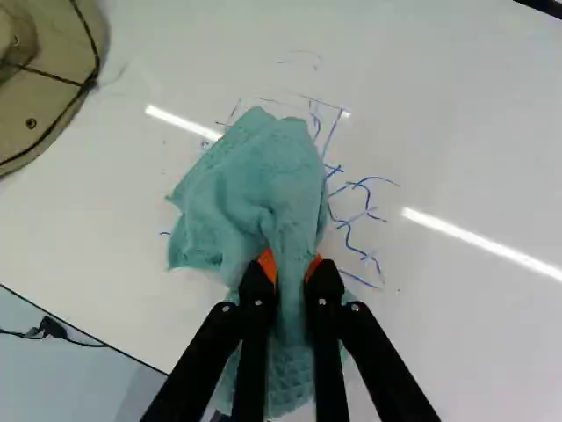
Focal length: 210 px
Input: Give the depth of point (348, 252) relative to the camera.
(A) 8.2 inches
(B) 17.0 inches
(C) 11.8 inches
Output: A
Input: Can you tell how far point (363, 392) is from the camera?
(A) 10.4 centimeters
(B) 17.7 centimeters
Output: B
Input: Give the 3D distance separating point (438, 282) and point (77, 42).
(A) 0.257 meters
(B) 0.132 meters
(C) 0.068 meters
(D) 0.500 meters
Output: D
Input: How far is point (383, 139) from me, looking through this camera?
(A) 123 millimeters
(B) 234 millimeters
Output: B
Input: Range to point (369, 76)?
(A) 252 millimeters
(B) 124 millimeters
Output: A
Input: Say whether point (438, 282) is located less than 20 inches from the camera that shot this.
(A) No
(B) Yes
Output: B
